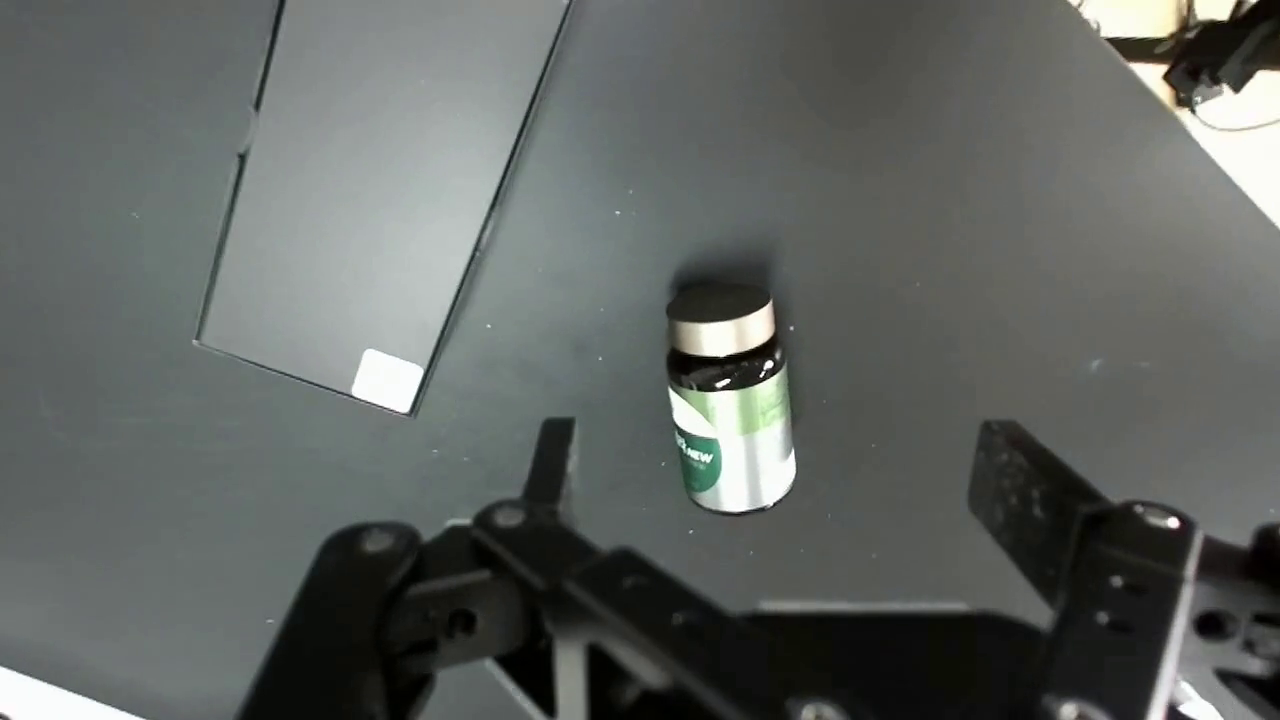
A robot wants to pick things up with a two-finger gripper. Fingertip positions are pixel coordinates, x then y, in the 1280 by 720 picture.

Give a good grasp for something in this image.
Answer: [[652, 412], [802, 387]]

